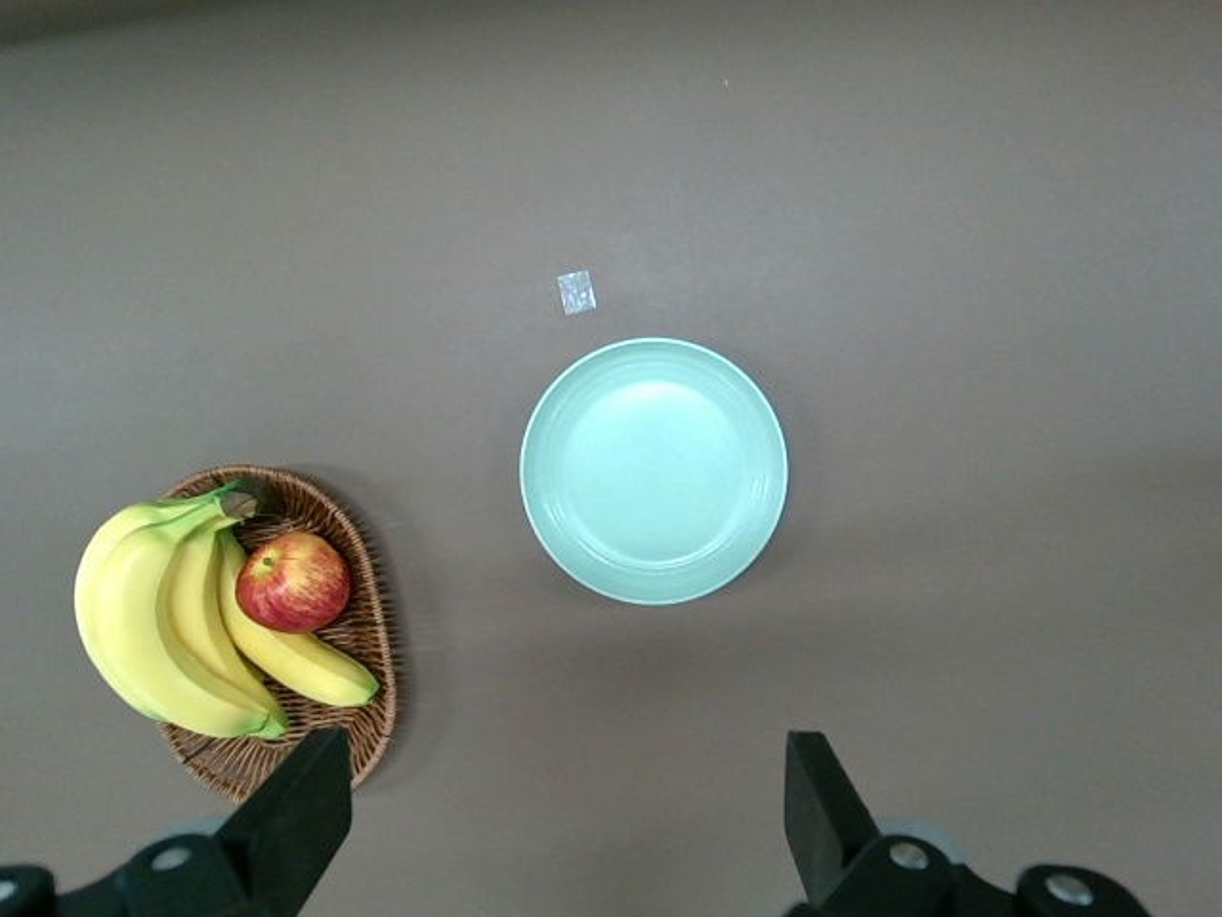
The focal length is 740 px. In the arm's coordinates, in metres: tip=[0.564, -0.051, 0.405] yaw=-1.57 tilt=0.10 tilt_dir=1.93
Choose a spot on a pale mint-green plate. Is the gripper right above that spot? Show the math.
Pale mint-green plate: pixel (655, 467)
Where the gripper would land: (651, 482)
Error right in the image ≈ 0.003 m
Error up in the image ≈ 0.012 m
Image right, in the arm's axes = (cos(yaw), sin(yaw)) = (cos(-1.57), sin(-1.57)) = (0.001, -1.000)
Image up, in the arm's axes = (-sin(yaw), cos(yaw)) = (1.000, 0.001)
Move = error right × image right + error up × image up = 0.003 × (0.001, -1.000) + 0.012 × (1.000, 0.001) = (0.012, -0.003) m
Target = tip + move = (0.564, -0.051) + (0.012, -0.003) = (0.576, -0.054) m
Length of the move = √(0.012² + (-0.003)²) = 0.012 m
Lined up (within 0.02 m)? 0.012 < 0.02, so yes
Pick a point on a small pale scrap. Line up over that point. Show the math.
Small pale scrap: pixel (575, 285)
Where the gripper would land: (651, 482)
Error right in the image ≈ -0.056 m
Error up in the image ≈ 0.150 m
Image right, in the arm's axes = (cos(yaw), sin(yaw)) = (cos(-1.57), sin(-1.57)) = (0.001, -1.000)
Image up, in the arm's axes = (-sin(yaw), cos(yaw)) = (1.000, 0.001)
Move = error right × image right + error up × image up = -0.056 × (0.001, -1.000) + 0.150 × (1.000, 0.001) = (0.150, 0.056) m
Target = tip + move = (0.564, -0.051) + (0.150, 0.056) = (0.714, 0.005) m
Length of the move = √(0.150² + 0.056²) = 0.160 m
Lined up before the move (within 0.02 m)? 0.160 ≥ 0.02, so no
